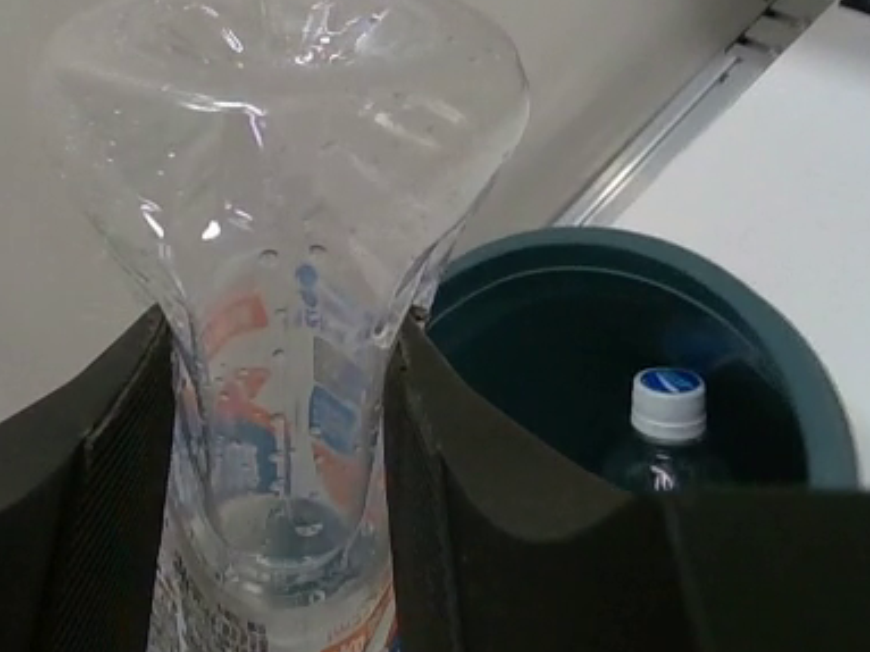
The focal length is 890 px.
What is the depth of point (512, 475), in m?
0.082
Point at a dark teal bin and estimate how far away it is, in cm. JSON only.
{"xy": [550, 319], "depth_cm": 40.1}
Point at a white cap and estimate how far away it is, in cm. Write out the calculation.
Pixel: (666, 394)
Opposite edges: (632, 405), (705, 405)
Apparent size = 705 − 632 = 73 px
Actual size ≈ 2.9 cm
Distance from the camera = focal length × actual size / apparent size = 890 × 2.9 / 73 = 35.4 cm
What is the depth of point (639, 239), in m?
0.338
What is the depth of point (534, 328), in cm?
40.6
